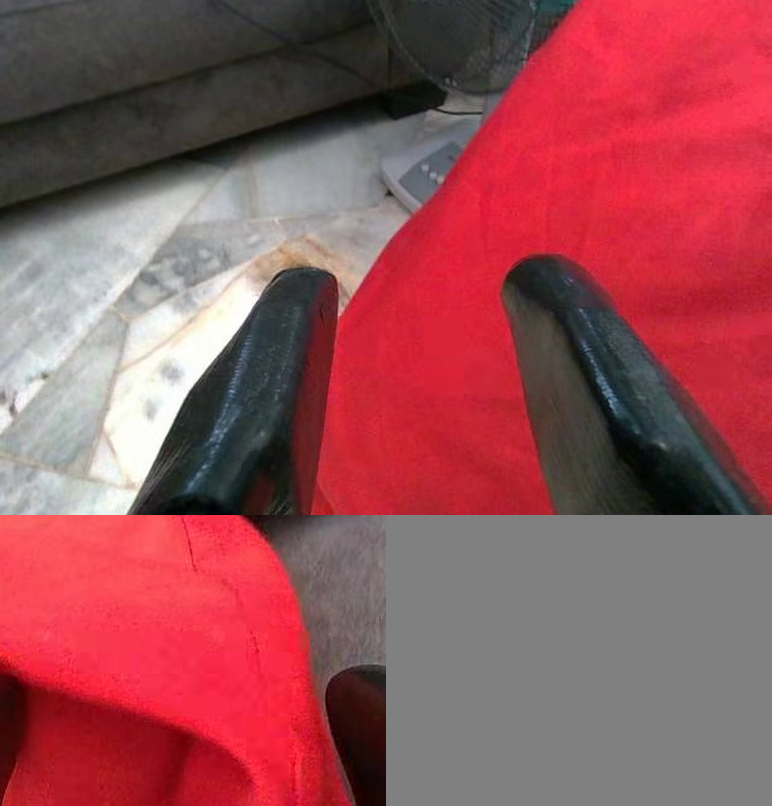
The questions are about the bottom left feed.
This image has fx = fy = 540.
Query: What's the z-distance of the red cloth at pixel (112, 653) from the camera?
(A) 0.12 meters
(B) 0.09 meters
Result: (B)
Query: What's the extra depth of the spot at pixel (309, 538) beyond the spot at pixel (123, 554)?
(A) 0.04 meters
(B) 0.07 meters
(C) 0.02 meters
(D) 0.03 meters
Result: (A)
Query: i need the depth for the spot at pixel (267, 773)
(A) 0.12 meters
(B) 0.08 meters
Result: (B)
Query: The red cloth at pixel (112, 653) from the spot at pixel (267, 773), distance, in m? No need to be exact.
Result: 0.03 meters
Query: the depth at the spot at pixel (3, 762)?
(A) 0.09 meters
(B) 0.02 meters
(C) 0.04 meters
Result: (A)
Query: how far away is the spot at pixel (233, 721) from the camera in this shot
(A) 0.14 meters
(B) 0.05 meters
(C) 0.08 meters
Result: (C)
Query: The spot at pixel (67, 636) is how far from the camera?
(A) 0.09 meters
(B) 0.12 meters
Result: (A)
